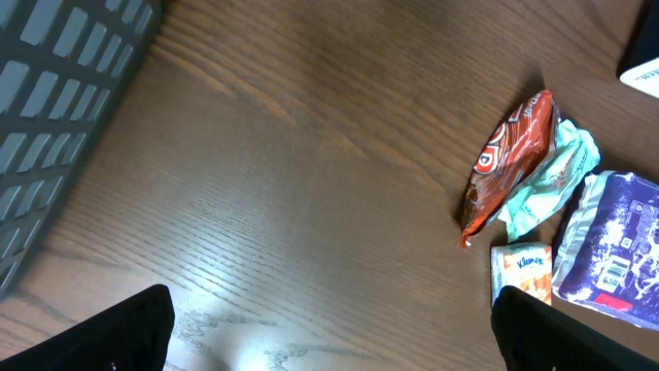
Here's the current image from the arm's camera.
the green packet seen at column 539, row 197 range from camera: 302 millimeters.
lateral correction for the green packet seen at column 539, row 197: 188 millimeters to the right.
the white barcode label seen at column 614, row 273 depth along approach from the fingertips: 166 millimeters.
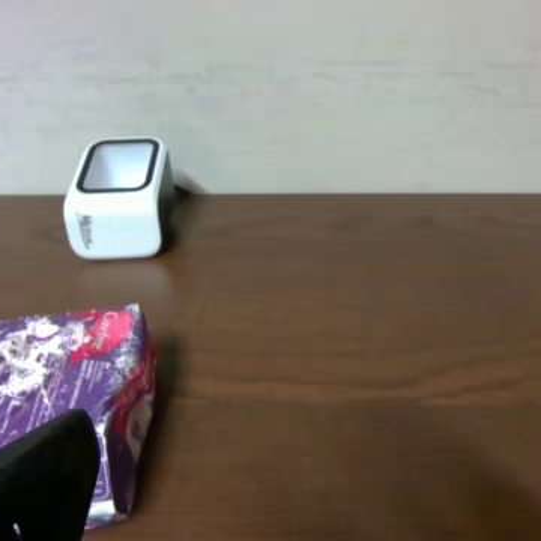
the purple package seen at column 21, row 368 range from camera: 269 millimeters.
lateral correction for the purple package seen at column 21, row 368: 174 millimeters to the left.
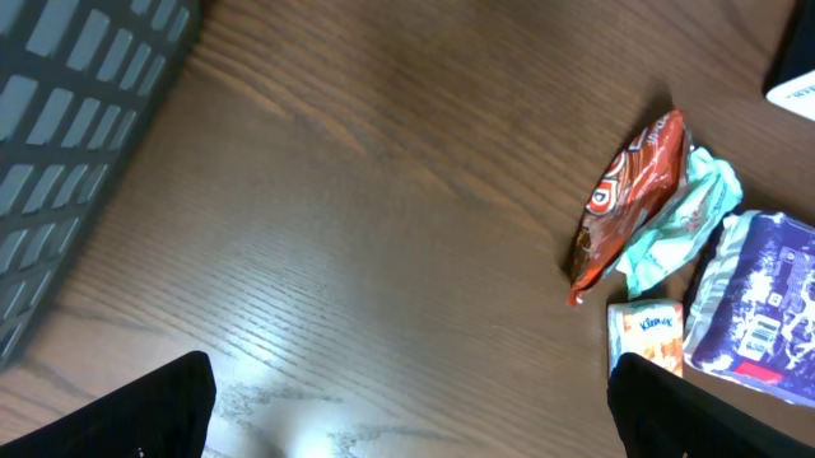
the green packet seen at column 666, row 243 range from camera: 302 millimeters.
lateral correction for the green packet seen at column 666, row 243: 189 millimeters to the right.
